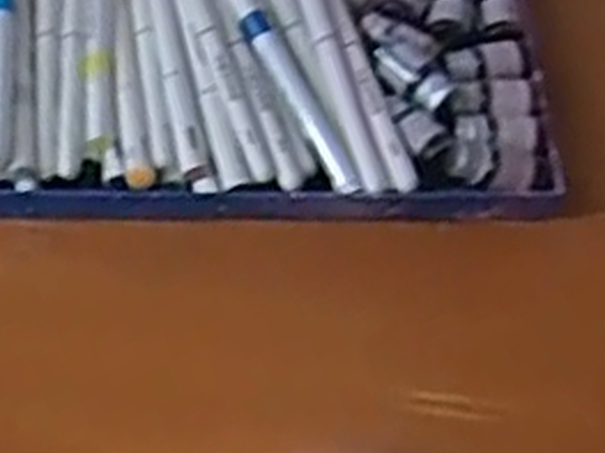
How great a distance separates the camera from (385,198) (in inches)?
23.78

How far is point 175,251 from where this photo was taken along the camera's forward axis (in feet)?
1.95

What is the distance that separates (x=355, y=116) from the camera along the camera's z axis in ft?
2.03

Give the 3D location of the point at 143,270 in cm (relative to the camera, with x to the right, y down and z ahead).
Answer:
(-7.2, 2.0, 58.7)

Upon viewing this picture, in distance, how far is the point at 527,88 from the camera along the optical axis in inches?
25.21

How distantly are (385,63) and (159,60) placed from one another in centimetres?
10.8

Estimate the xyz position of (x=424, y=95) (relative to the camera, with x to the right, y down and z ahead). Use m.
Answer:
(0.057, -0.062, 0.626)

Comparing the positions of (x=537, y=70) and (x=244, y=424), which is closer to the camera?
(x=244, y=424)

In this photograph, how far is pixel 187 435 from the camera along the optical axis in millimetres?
581

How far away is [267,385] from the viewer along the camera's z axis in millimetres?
595

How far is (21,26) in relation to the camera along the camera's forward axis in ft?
2.08

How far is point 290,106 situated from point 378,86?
0.04 meters

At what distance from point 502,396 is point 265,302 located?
0.11m

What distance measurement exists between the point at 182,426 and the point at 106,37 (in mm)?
195

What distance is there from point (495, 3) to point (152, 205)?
211 millimetres

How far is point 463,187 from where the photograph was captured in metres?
0.61

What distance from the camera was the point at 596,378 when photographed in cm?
58.6

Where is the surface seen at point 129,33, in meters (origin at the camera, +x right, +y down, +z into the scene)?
(-0.085, -0.095, 0.637)

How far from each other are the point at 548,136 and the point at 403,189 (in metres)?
0.08
